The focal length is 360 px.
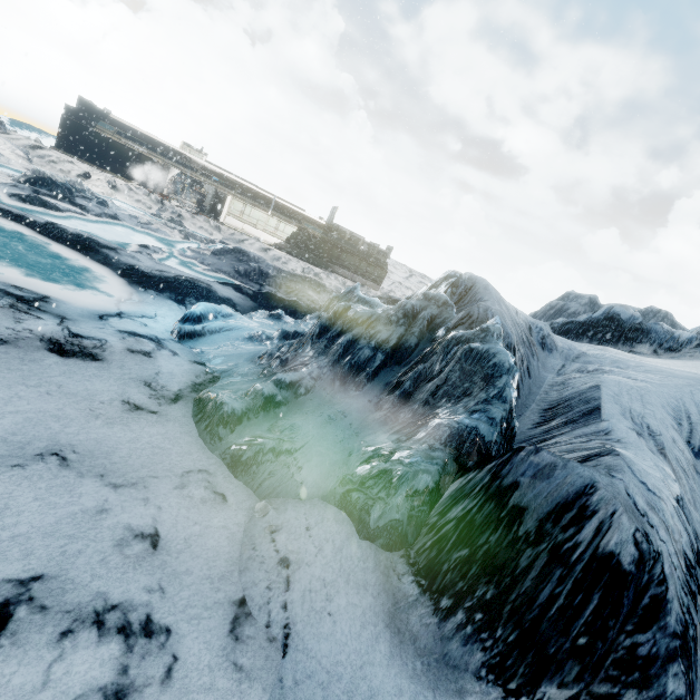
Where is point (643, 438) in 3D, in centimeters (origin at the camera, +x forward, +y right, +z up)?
(598, 493, -149)

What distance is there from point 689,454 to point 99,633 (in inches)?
369

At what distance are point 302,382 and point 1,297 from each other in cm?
683

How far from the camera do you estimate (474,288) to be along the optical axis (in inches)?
379

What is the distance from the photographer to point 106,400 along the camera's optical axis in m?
6.54

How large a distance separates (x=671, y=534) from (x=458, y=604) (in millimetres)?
2477

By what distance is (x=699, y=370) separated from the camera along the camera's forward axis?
12.7m

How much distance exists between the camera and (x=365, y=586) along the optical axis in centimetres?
476

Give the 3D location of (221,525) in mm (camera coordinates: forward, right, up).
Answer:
(5215, -1881, -2567)

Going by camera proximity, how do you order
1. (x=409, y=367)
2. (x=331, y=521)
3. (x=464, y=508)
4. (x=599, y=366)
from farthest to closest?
(x=599, y=366) > (x=409, y=367) > (x=331, y=521) > (x=464, y=508)

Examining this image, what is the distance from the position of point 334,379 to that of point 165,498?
369cm

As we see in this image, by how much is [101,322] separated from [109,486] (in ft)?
18.2

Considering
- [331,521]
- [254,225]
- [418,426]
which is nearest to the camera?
[331,521]

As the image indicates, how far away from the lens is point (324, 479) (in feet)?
19.5

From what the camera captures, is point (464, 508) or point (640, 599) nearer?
point (640, 599)

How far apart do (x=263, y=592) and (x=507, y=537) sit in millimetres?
3085

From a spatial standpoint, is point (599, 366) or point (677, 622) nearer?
point (677, 622)

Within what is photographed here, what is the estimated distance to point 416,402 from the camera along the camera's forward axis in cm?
663

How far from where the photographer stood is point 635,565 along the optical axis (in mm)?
3593

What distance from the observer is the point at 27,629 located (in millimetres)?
3196

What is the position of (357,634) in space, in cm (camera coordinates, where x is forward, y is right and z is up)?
(428, 9, -342)

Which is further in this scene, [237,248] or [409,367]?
[237,248]

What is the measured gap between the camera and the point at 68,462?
506cm
